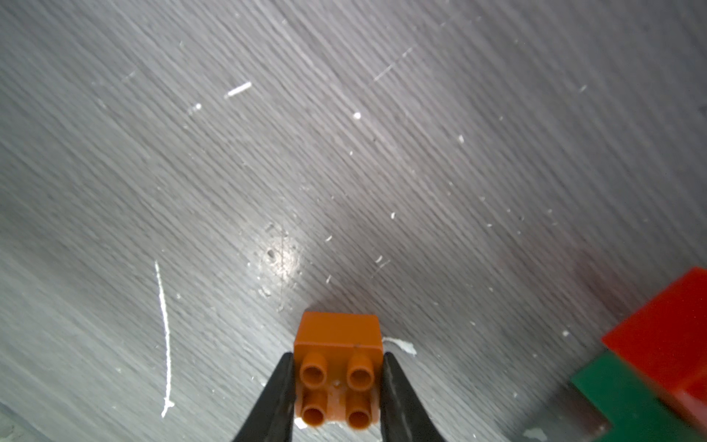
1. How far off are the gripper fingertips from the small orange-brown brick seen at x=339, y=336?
I'd put it at 15 millimetres.
